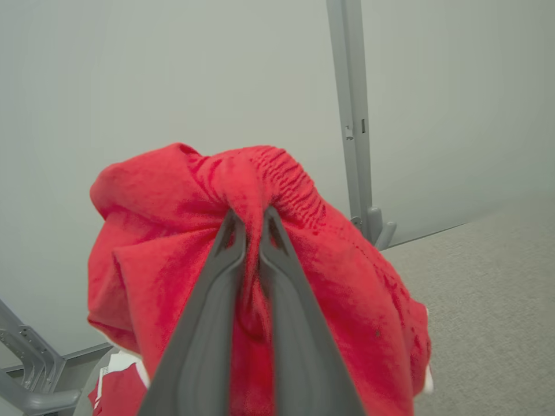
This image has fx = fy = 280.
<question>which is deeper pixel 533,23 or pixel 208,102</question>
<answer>pixel 533,23</answer>
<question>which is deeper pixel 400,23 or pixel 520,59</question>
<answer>pixel 520,59</answer>
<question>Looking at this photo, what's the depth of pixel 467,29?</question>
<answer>0.629m</answer>
